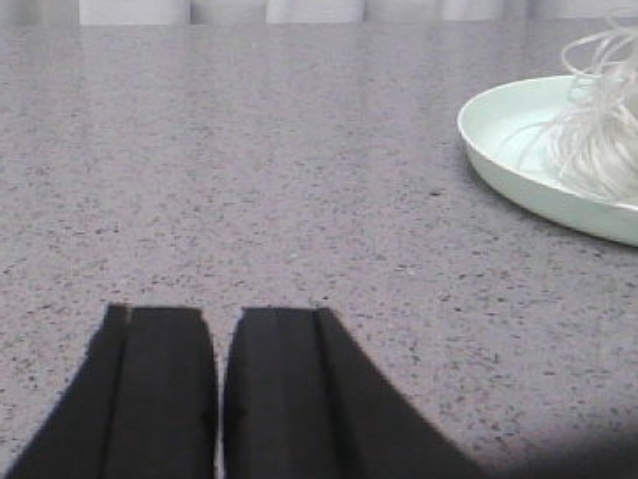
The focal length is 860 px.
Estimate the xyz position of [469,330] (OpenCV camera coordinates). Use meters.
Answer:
(0.049, 0.029, 0.293)

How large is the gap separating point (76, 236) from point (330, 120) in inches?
7.18

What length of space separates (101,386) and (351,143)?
1.186 feet

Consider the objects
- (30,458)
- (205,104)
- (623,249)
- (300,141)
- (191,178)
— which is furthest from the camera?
(205,104)

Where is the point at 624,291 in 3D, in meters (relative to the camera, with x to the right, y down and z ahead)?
(0.106, 0.017, 0.320)

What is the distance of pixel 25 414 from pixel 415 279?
0.477ft

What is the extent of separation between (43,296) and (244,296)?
7.2 cm

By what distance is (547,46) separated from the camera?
0.627 m

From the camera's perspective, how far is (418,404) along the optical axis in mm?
258

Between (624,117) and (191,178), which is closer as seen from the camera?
(624,117)

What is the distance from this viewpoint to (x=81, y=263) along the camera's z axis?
32.5cm

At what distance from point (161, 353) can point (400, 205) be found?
0.935 feet

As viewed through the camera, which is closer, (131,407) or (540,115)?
(131,407)

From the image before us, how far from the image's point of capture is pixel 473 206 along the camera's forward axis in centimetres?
38.1

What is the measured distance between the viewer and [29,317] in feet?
0.951

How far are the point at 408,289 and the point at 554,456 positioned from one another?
0.297 ft

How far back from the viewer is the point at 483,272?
0.328 meters

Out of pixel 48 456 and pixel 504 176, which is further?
pixel 504 176

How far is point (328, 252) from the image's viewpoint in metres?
0.339

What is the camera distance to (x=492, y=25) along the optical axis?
686mm

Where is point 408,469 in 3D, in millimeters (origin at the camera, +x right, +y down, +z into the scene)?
(8, 20, 81)

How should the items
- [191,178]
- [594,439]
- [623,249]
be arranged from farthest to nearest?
[191,178] > [623,249] > [594,439]

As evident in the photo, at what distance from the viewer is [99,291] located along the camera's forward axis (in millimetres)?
307
